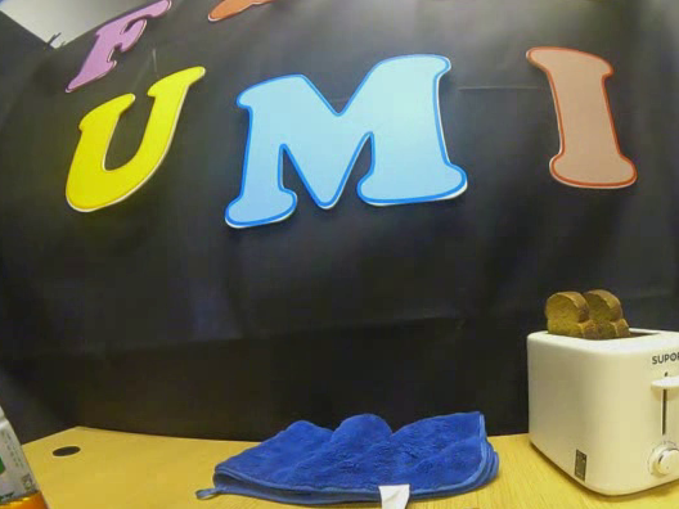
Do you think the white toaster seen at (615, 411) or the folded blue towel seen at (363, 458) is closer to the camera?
The white toaster.

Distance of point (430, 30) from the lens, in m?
0.641 metres.

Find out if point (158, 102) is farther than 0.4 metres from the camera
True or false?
true

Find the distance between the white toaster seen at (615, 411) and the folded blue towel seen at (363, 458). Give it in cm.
They're about 24.9 centimetres apart.

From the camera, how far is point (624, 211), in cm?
Roughly 50.3 centimetres from the viewpoint.

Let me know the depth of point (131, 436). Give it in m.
Estimated at 0.594 metres.

